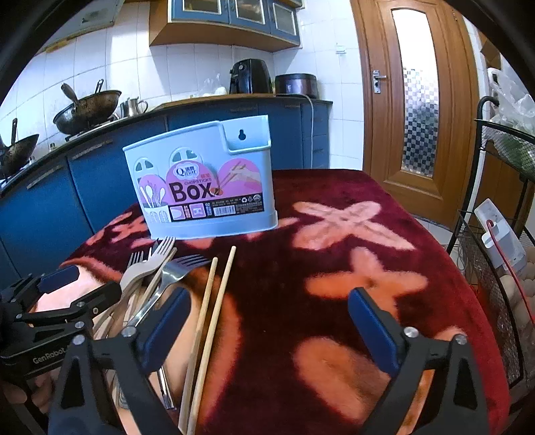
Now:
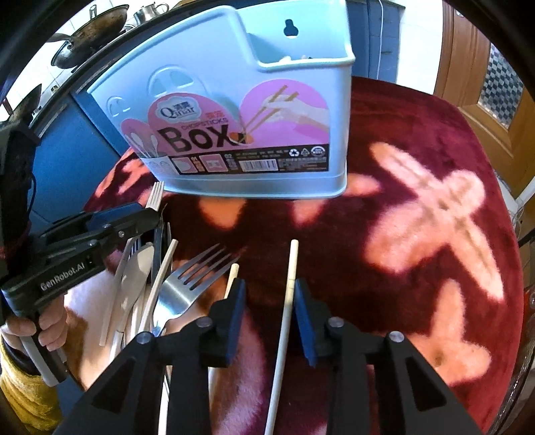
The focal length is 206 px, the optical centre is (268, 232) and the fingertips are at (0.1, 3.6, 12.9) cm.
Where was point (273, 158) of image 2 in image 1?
[233, 204]
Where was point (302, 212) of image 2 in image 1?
[251, 236]
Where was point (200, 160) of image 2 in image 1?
[189, 208]
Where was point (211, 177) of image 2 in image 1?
[194, 222]
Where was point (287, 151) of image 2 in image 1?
[240, 199]
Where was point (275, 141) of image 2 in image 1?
[234, 192]
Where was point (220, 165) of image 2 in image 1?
[201, 212]
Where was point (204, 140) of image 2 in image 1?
[195, 193]
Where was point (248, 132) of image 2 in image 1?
[221, 187]
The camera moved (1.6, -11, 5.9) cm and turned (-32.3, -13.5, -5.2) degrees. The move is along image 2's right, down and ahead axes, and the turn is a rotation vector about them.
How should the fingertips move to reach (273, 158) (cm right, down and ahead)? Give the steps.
Same point in image 1: (233, 204)
Lens distortion: small
Without the rotation = (233, 204) rotated by (32.3, 13.5, 5.2) degrees = (290, 58)
Parallax in y = 58 - 158 = -100 px
Pixels from centre = 58 - 232 = -174 px
Depth = (focal length × move down - pixels from centre × move ahead) / parallax = (206 × (-11) - (-174) × 5.9) / (-100) = (-2266 - (-1026.6)) / (-100) = -1239.4 / (-100) = 12.4 cm
Right of the camera ≈ 0.4 cm
Down from the camera ≈ -4.7 cm
Offset = (right, down, depth) - fingertips = (0.4, -4.7, 12.4) - (0.1, 3.6, 12.9) = (0.3, -8.3, -0.5) cm
Between the fingers? no
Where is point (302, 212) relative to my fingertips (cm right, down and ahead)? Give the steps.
Same point in image 1: (251, 236)
Lens distortion: small
Without the rotation = (251, 236) rotated by (32.3, 13.5, 5.2) degrees = (308, 107)
Parallax in y = 107 - 212 = -105 px
Pixels from centre = 107 - 232 = -125 px
Depth = (focal length × move down - pixels from centre × move ahead) / parallax = (206 × (-11) - (-125) × 5.9) / (-105) = (-2266 - (-737.5)) / (-105) = -1528.5 / (-105) = 14.6 cm
Right of the camera = (x - centre x) × depth / focal length = (302 - 268) × 14.6 / 206 = 2.4 cm
Down from the camera = (y - centre y) × depth / focal length = (212 - 232) × 14.6 / 206 = -1.4 cm
Offset = (right, down, depth) - fingertips = (2.4, -1.4, 14.6) - (0.1, 3.6, 12.9) = (2.3, -5.0, 1.7) cm
Between the fingers? no
